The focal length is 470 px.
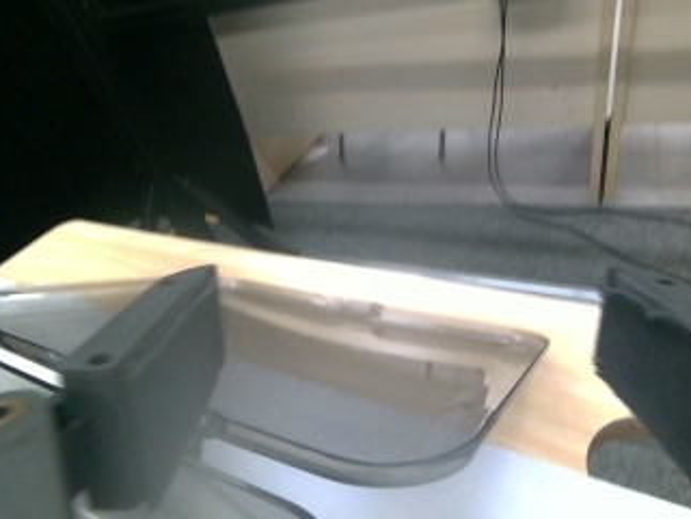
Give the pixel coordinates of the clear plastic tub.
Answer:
[344, 379]

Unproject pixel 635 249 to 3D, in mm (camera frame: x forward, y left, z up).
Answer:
(1133, -727, 24)

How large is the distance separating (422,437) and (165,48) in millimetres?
1194

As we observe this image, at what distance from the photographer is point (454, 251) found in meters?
1.304

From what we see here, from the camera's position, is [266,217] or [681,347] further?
[266,217]

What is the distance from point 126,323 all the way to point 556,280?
118.8 cm

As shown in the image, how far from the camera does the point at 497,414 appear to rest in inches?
8.02

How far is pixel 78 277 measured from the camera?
410mm

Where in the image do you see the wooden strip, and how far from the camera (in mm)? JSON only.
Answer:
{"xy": [560, 379], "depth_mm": 222}

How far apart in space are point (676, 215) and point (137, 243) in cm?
129.9

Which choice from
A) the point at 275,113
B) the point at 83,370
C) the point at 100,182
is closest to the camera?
the point at 83,370

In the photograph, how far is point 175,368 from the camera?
7.8cm

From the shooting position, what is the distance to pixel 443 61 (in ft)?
3.905

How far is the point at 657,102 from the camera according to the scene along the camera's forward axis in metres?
1.055

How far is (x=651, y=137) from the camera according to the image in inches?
56.48

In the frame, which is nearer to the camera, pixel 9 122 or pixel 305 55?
pixel 9 122

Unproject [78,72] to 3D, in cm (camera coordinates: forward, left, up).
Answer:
(123.3, 68.4, 48.1)

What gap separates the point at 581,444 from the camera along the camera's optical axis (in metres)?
0.196

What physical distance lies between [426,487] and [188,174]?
138.9 centimetres
